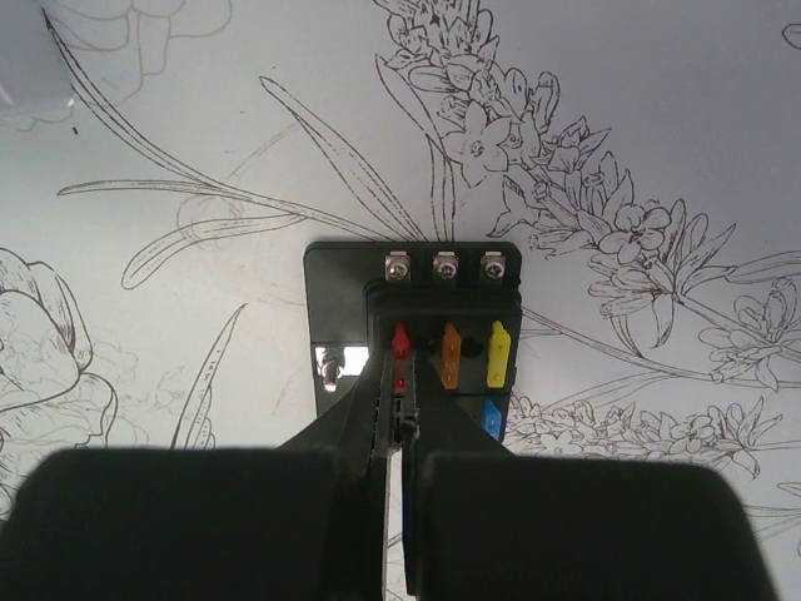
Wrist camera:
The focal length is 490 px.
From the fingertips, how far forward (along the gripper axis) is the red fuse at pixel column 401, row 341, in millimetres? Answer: Approx. 7 millimetres.
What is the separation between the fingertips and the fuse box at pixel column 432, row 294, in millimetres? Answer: Something like 27 millimetres.
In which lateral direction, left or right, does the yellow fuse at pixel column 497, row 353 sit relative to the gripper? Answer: right
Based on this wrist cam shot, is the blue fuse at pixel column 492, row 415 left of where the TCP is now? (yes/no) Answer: No.
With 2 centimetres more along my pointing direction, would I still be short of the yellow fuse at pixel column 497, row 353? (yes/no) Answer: No.
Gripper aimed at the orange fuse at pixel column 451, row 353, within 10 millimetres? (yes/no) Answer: No.
